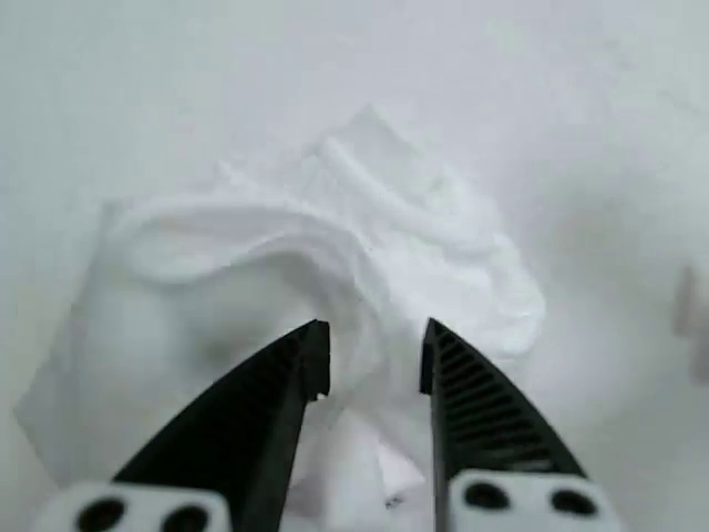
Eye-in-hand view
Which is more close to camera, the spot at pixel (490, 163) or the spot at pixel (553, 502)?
spot at pixel (553, 502)
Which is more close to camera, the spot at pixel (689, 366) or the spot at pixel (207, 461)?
spot at pixel (207, 461)
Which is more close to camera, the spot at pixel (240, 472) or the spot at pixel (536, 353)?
spot at pixel (240, 472)
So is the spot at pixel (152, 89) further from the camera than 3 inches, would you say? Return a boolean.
True
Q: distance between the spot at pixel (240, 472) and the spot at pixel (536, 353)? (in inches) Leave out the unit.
5.5
